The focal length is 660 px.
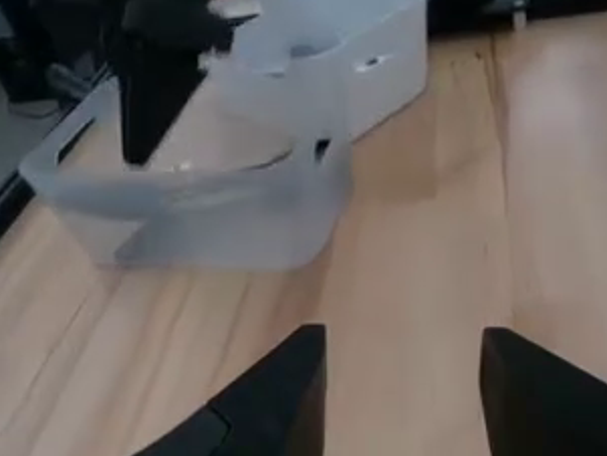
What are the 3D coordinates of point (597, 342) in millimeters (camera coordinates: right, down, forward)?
(143, 55, 306)

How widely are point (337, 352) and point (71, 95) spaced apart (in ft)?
1.43

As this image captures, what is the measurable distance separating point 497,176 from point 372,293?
0.13m

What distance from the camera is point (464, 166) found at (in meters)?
0.44

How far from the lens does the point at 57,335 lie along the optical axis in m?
0.41

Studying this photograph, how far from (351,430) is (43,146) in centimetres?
27.5

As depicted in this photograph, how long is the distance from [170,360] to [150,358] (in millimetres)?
14

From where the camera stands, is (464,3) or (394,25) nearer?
(394,25)

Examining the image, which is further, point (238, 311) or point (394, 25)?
point (394, 25)

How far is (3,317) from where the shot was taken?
437mm

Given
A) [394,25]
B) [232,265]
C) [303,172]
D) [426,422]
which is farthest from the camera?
[394,25]

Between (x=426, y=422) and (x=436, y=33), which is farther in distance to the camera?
(x=436, y=33)

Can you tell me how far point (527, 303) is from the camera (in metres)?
0.34

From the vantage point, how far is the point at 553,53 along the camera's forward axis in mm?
536

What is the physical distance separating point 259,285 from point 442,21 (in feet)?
1.13

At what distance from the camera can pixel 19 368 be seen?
394 millimetres

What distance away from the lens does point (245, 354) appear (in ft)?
1.18

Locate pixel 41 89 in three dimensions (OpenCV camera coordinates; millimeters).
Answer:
(-1116, -589, 2901)

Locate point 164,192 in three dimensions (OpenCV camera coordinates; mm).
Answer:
(-80, -20, 388)

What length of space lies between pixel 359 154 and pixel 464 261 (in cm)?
14.3

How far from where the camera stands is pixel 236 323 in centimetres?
37.8

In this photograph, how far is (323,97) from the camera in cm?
46.3

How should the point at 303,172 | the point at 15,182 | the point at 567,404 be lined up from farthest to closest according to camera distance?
1. the point at 15,182
2. the point at 303,172
3. the point at 567,404
